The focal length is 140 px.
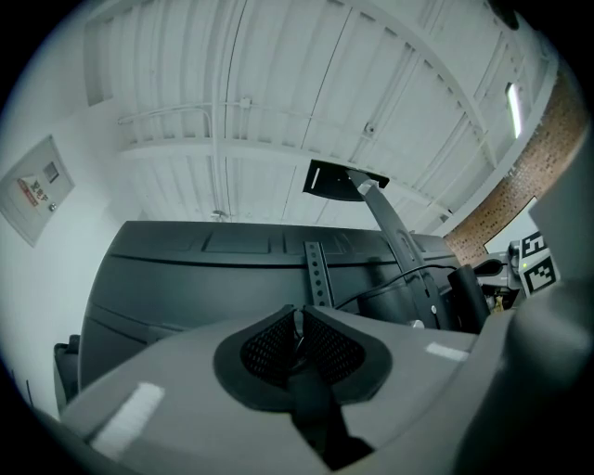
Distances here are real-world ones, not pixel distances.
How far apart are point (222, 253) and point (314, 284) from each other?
168 mm

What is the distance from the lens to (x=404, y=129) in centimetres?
104.4

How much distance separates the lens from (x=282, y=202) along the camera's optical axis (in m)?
1.799

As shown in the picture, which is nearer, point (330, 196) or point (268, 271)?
point (268, 271)

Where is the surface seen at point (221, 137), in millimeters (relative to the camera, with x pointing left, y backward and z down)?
(687, -1052, -939)

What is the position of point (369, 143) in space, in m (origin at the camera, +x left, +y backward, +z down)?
(-0.792, -1.214, -1.007)

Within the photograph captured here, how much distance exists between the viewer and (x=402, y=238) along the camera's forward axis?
204 mm

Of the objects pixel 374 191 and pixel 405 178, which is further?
pixel 405 178

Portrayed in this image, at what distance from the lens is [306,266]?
0.248 meters

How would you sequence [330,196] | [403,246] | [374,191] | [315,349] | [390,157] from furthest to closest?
[390,157] > [330,196] > [374,191] > [403,246] > [315,349]

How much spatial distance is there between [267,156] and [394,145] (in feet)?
4.606

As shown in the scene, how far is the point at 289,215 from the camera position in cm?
200.0

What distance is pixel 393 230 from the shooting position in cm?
21.2

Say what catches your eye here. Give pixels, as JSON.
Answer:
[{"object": "thin black cable", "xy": [400, 276]}]

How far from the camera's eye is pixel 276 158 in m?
1.146

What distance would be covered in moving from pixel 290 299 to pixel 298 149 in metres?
1.402

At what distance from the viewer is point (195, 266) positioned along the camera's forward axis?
0.678 feet

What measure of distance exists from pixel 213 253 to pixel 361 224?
8.190 feet
